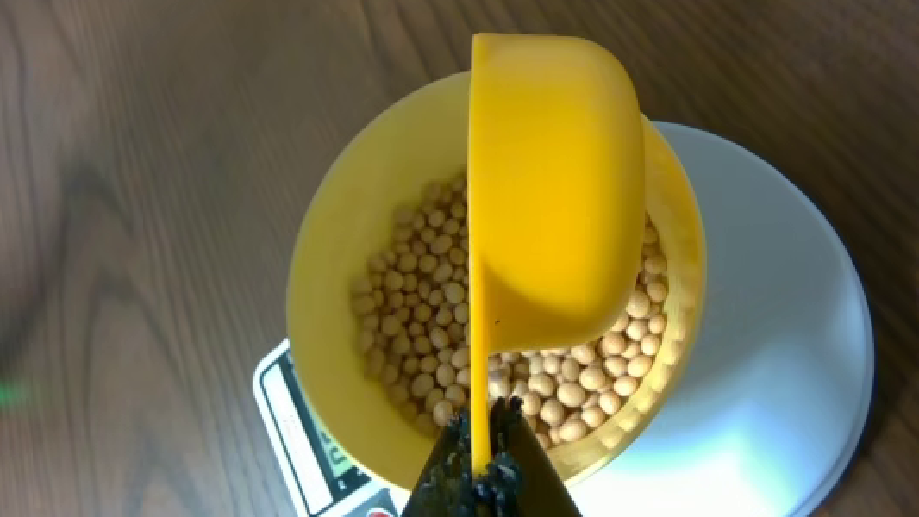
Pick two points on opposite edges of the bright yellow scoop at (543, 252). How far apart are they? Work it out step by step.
Real size ≈ 3.2 cm
Endpoints: (471, 252), (640, 252)
Size in the image = 640 - 471 = 169 px
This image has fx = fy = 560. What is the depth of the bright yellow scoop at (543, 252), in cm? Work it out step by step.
Distance from the camera = focal length × real size / size in the image = 560 × 3.2 / 169 = 10.6 cm
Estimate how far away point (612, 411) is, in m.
0.158
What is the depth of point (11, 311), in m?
0.364
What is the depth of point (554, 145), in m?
0.100
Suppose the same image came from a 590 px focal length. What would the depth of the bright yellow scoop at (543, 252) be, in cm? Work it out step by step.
Distance from the camera = focal length × real size / size in the image = 590 × 3.2 / 169 = 11.2 cm
